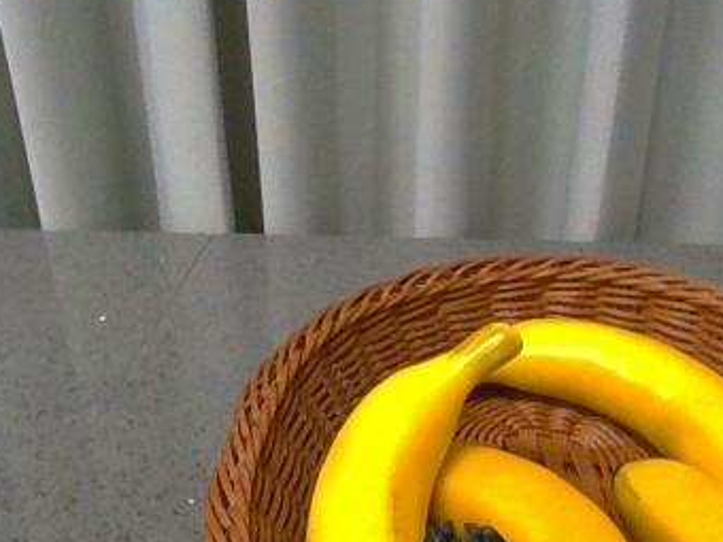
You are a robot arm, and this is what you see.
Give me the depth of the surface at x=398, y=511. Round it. 27 centimetres.
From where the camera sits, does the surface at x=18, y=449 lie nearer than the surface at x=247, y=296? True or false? True.
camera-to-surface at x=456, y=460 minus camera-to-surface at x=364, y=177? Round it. -35 centimetres.
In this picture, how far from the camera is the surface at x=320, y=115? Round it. 63 centimetres.
